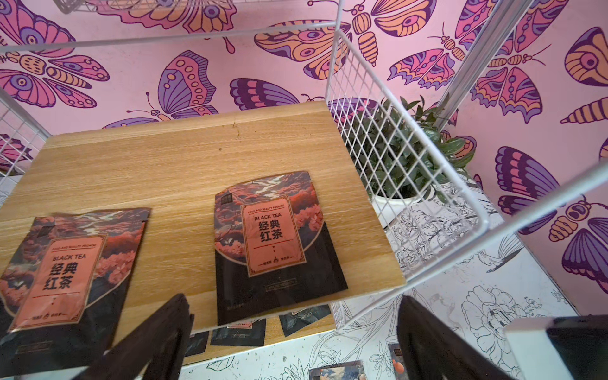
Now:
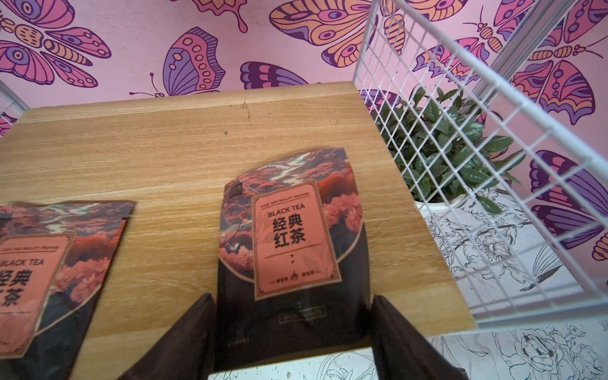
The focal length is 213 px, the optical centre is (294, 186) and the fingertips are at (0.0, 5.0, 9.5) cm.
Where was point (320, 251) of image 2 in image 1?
[292, 243]
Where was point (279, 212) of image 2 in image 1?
[263, 217]
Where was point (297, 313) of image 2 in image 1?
[278, 284]
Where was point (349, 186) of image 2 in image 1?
[311, 201]
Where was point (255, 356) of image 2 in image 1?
[247, 313]
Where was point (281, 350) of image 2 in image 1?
[269, 308]
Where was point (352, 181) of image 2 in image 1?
[314, 196]
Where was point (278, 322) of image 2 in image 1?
[265, 291]
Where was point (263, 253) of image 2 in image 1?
[252, 245]
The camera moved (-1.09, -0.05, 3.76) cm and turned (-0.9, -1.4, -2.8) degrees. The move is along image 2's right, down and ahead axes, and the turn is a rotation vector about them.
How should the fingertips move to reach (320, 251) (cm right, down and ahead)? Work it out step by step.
Match in image 1: (292, 243)
Lens distortion: small
With the camera's turn undone = (292, 243) rotated by (0.9, 1.4, 2.8) degrees = (295, 239)
Disparity in x = 295 − 320 = -25 px
Pixels from centre = 295 − 294 = 1 px
Depth = (focal length × move right − pixels from centre × move ahead) ÷ disparity = (213 × (-1.09) − 1 × 3.76) ÷ (-25) = (-232.17 − 3.76) ÷ (-25) = -235.93 ÷ (-25) = 9.4 cm
Right of the camera ≈ 1.1 cm
Down from the camera ≈ 2.7 cm
From the fingertips = (right, down, depth) − fingertips = (1.1, 2.7, 9.4) − (0.0, 5.0, 9.5) = (1.1, -2.3, -0.1) cm
Would closing now pinch that exact spot? no
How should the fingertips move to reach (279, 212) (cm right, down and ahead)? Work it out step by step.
Match in image 1: (263, 217)
Lens distortion: small
With the camera's turn undone = (263, 217) rotated by (0.9, 1.4, 2.8) degrees = (267, 212)
Disparity in x = 267 − 279 = -12 px
Pixels from centre = 267 − 294 = -27 px
Depth = (focal length × move right − pixels from centre × move ahead) ÷ disparity = (213 × (-1.09) − (-27) × 3.76) ÷ (-12) = (-232.17 − (-101.52)) ÷ (-12) = -130.65 ÷ (-12) = 10.9 cm
Right of the camera = (x − centre x) × depth ÷ focal length = (279 − 294) × 10.9 ÷ 213 = -0.8 cm
Down from the camera = (y − centre y) × depth ÷ focal length = (212 − 186) × 10.9 ÷ 213 = 1.3 cm
From the fingertips = (right, down, depth) − fingertips = (-0.8, 1.3, 10.9) − (0.0, 5.0, 9.5) = (-0.8, -3.7, 1.4) cm
Would closing now pinch that exact spot? no
